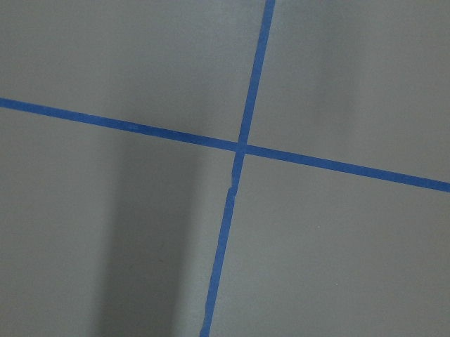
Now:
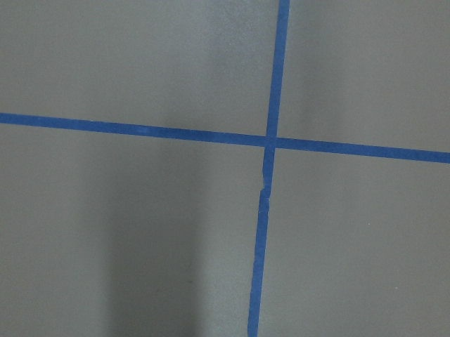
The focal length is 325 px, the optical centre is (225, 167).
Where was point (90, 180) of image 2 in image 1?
[83, 165]
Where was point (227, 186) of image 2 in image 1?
[200, 182]
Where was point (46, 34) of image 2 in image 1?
[57, 36]
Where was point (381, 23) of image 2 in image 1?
[347, 55]
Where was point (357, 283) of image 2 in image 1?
[303, 276]
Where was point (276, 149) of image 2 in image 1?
[245, 154]
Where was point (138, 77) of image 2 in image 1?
[133, 81]
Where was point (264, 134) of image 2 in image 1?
[236, 141]
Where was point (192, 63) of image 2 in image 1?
[180, 73]
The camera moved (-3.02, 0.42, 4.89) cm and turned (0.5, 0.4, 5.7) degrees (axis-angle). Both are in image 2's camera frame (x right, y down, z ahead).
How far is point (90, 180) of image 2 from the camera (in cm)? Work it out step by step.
In image 1: (83, 165)
Lens distortion: small
Corrected for the turn = (83, 165) rotated by (-0.5, -0.4, -5.7) degrees = (81, 182)
Shift in x = 81 - 90 = -9 px, too small to triangulate
Estimated depth ≈ 30.9 cm
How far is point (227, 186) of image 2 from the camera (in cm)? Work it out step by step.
In image 1: (200, 182)
Lens distortion: small
Corrected for the turn = (200, 182) rotated by (-0.5, -0.4, -5.7) degrees = (199, 187)
Shift in x = 199 - 227 = -28 px
Pixels from centre = 199 - 225 = -26 px
Depth = (focal length × move right - pixels from centre × move ahead) / shift = (325 × (-3.02) - (-26) × 4.89) / (-28) = (-981.5 - (-127.14)) / (-28) = -854.36 / (-28) = 30.5 cm
